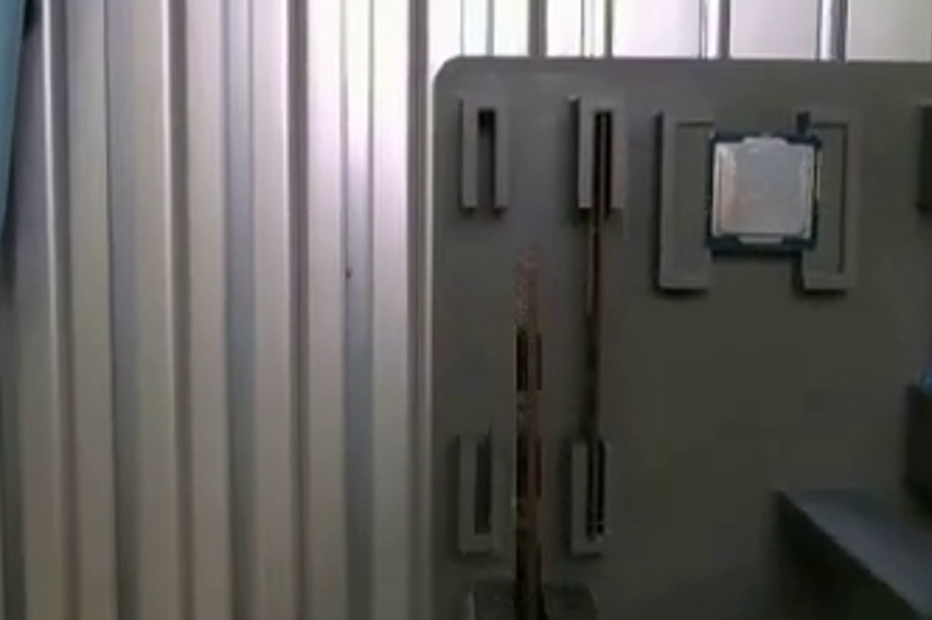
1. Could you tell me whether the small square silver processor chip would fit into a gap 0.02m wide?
no
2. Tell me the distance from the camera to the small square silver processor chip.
0.351m
